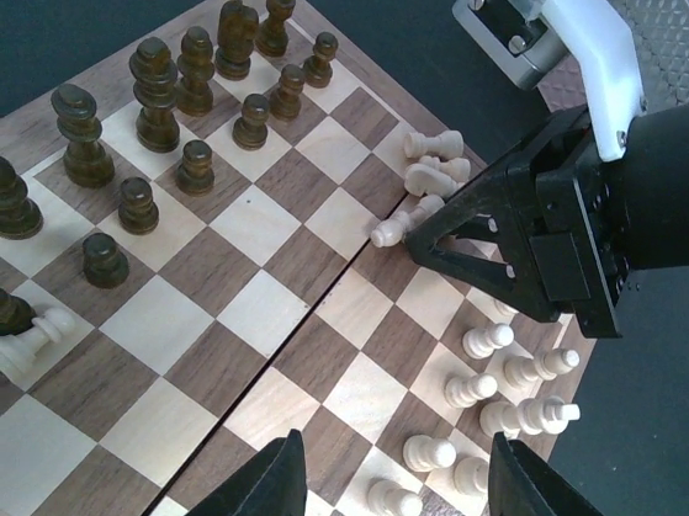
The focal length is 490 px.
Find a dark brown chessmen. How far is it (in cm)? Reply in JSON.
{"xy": [152, 65], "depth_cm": 17.0}
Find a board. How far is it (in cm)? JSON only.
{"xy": [259, 322], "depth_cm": 20.8}
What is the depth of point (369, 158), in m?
0.258
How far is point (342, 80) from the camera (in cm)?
26.7
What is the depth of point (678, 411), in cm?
33.7
